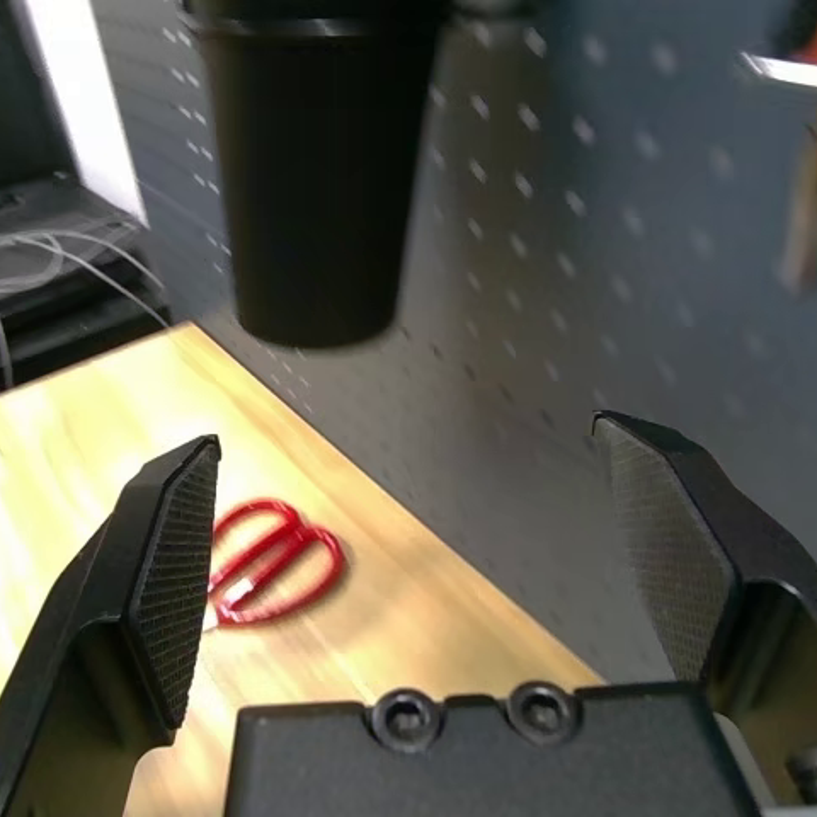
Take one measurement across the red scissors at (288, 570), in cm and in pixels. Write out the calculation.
Actual size ≈ 6.6 cm
Edges: (225, 563), (339, 576)
Size in the image = √((339 - 225)² + (576 - 563)²) = 115 px
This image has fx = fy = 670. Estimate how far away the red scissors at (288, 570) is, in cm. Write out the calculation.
Distance = focal length × actual size / size in the image = 670 × 6.6 / 115 = 38.5 cm
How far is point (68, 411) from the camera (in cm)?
50.3
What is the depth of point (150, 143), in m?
0.513
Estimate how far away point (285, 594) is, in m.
0.373
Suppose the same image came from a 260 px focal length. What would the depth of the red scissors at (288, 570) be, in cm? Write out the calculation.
Distance = focal length × actual size / size in the image = 260 × 6.6 / 115 = 14.9 cm
